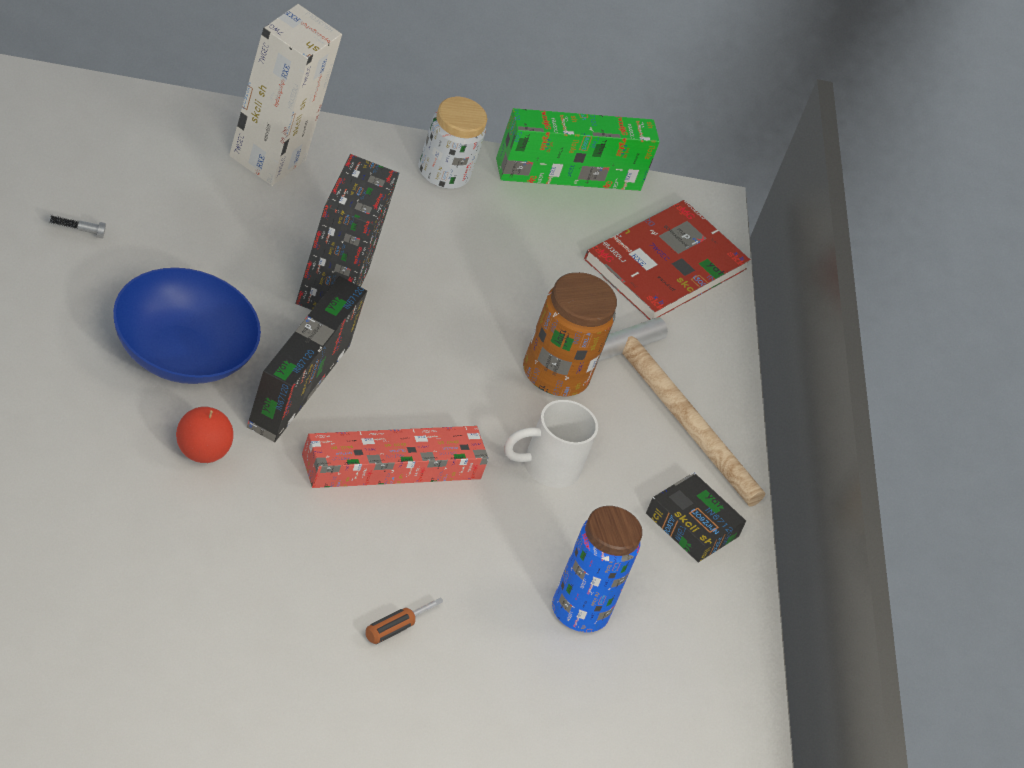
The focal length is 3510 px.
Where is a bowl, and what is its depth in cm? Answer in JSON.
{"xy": [186, 325], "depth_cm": 400.8}
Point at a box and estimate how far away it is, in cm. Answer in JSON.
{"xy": [394, 456], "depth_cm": 390.6}
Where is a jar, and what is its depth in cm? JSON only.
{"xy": [597, 569], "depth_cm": 376.9}
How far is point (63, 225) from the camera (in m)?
4.063
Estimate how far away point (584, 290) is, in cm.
402.0
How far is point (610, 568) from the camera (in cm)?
376.5
